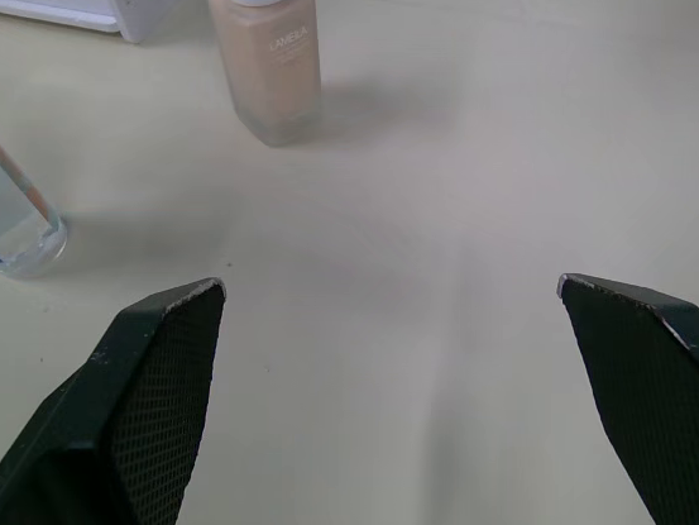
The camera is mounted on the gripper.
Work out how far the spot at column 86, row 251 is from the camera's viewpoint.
roughly 21.0 centimeters
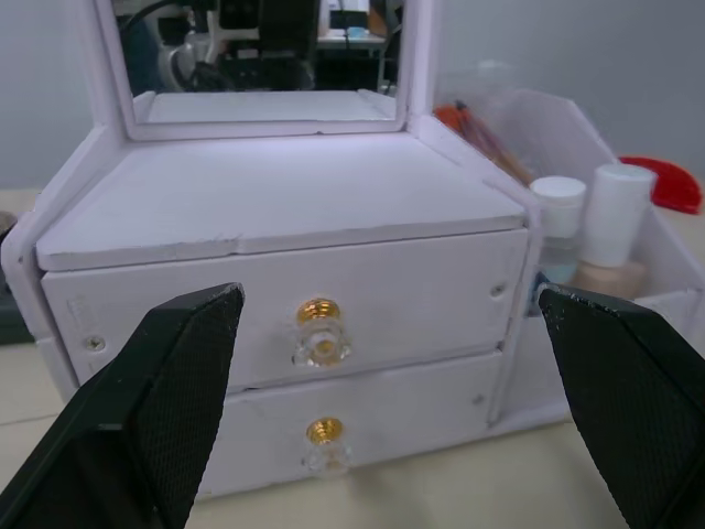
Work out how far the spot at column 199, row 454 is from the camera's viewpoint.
roughly 7.5 centimeters
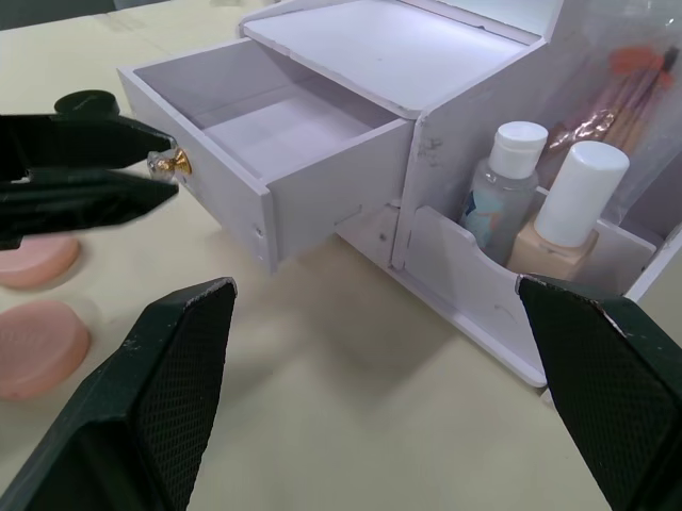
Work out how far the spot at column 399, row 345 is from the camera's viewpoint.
roughly 25.4 centimeters
